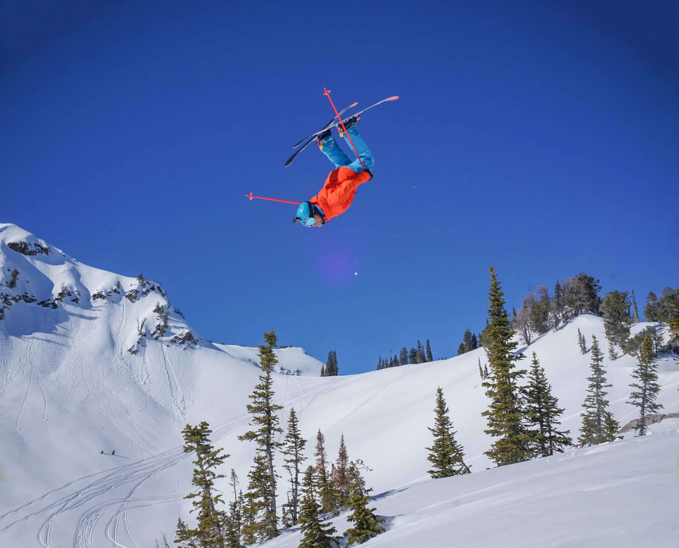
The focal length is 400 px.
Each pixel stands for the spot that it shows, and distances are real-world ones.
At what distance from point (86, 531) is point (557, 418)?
140 feet

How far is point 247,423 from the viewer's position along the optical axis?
198 feet

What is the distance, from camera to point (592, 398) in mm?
28938

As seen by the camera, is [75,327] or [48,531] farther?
[75,327]

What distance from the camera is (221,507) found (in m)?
40.5

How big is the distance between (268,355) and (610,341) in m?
49.5

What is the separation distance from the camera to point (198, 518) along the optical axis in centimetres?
1878

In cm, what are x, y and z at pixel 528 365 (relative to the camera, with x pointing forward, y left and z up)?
(6203, -2924, -1409)

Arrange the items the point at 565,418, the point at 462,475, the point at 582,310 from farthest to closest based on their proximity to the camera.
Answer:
the point at 582,310
the point at 565,418
the point at 462,475

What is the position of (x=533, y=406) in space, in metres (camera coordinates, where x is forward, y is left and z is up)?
(20.77, -10.01, -6.84)

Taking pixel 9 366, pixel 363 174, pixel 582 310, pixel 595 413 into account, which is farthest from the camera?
pixel 582 310

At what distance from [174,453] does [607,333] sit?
197 feet

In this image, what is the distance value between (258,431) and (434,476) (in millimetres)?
10994

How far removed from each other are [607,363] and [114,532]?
54.1 meters

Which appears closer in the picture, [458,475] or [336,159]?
[336,159]

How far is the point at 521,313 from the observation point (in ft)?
241

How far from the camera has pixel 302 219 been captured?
28.3ft

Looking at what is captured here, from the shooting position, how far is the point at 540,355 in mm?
59000

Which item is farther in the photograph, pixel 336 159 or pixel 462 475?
pixel 462 475

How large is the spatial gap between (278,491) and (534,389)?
29.5 m

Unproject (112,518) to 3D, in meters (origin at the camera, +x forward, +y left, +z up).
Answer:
(35.03, 19.75, -21.37)

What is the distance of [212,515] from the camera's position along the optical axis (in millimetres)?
18531

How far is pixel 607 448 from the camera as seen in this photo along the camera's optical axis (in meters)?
9.71
